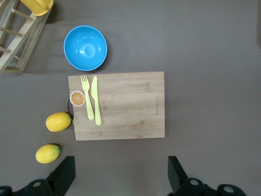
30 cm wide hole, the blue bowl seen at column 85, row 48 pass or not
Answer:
yes
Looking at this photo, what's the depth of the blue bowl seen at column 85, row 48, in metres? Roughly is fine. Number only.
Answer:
0.52
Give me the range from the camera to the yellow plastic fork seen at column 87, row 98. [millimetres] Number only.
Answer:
548
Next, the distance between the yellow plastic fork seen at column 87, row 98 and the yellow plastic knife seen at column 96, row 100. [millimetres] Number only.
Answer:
32
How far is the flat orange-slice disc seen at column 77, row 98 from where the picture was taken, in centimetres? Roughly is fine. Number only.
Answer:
55
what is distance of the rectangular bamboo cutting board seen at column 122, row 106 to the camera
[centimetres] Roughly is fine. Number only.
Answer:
56
